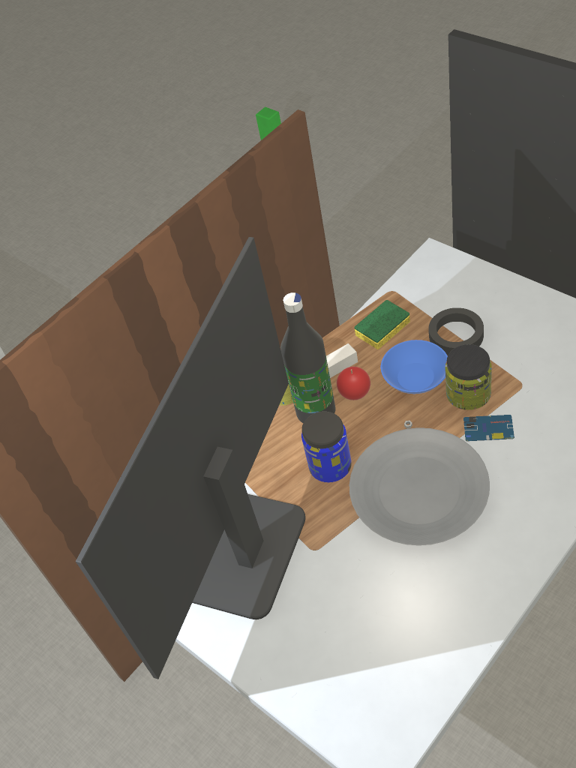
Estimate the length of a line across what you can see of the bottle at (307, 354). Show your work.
Physical span ≈ 7.3 cm
Opposite edges: (284, 360), (325, 351)
Span in pixels = √((325 − 284)² + (360 − 351)²) = 42 px
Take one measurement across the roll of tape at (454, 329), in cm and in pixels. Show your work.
Physical span ≈ 10.9 cm
Opposite edges: (429, 337), (482, 322)
Span in pixels = √((482 − 429)² + (337 − 322)²) = 55 px
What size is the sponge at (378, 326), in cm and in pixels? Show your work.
Physical span ≈ 10.1 cm
Opposite edges: (363, 340), (400, 308)
Span in pixels = √((400 − 363)² + (340 − 308)²) = 49 px
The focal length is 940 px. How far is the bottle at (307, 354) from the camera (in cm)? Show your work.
Distance = focal length × physical span ÷ span in pixels = 940 × 7.3 ÷ 42 = 163.4 cm
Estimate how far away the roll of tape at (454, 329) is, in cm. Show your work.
Distance = focal length × physical span ÷ span in pixels = 940 × 10.9 ÷ 55 = 186.3 cm
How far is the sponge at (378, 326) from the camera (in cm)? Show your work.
Distance = focal length × physical span ÷ span in pixels = 940 × 10.1 ÷ 49 = 193.8 cm
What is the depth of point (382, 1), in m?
4.49
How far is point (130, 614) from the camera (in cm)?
123.0
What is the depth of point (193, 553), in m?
1.39
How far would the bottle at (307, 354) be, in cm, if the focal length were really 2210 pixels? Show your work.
Distance = focal length × physical span ÷ span in pixels = 2210 × 7.3 ÷ 42 = 384.1 cm
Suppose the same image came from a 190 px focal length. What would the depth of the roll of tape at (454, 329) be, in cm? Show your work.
Distance = focal length × physical span ÷ span in pixels = 190 × 10.9 ÷ 55 = 37.7 cm
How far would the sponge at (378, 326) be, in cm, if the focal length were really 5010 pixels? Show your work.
Distance = focal length × physical span ÷ span in pixels = 5010 × 10.1 ÷ 49 = 1032.7 cm
